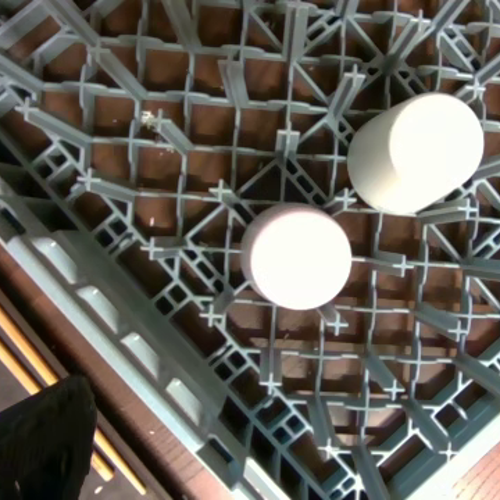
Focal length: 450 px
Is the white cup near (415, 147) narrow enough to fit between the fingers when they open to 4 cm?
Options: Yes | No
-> No
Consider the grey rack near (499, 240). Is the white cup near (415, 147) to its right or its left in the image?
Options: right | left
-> left
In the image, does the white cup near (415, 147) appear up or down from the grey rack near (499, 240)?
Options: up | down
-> up
